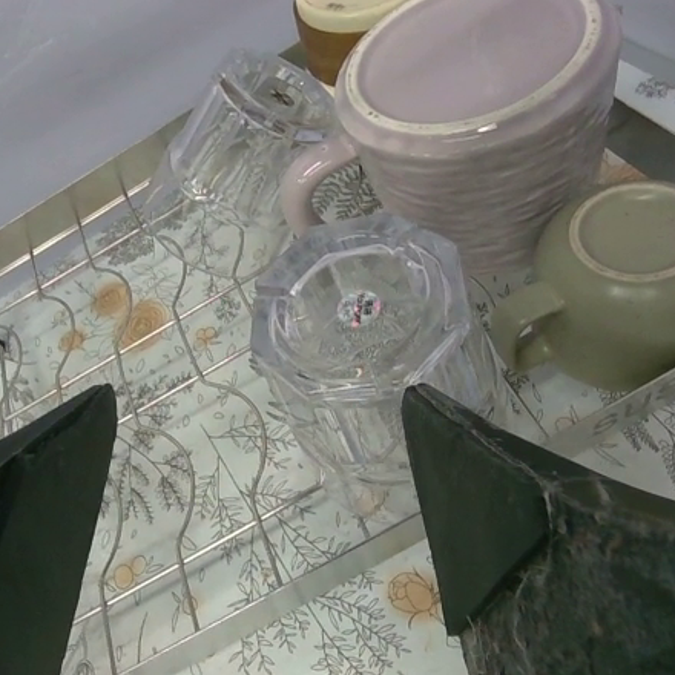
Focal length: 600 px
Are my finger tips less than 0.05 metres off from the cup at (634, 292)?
no
